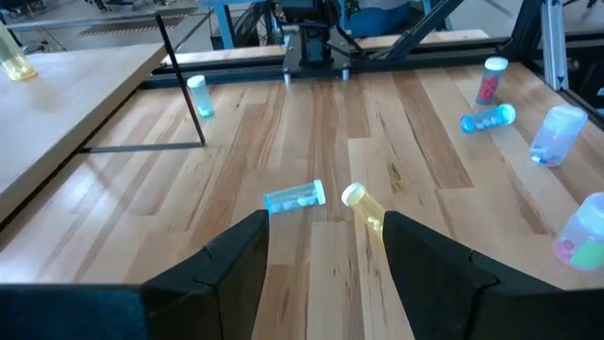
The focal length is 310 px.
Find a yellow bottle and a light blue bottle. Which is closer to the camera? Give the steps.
Yellow bottle: pixel (357, 198), depth ≈ 31.4 cm
Light blue bottle: pixel (500, 116), depth ≈ 39.7 cm
Compare the depths: 31.4 < 39.7
Answer: yellow bottle
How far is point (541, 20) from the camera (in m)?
0.484
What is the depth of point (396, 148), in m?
0.393
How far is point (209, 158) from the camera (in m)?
0.421
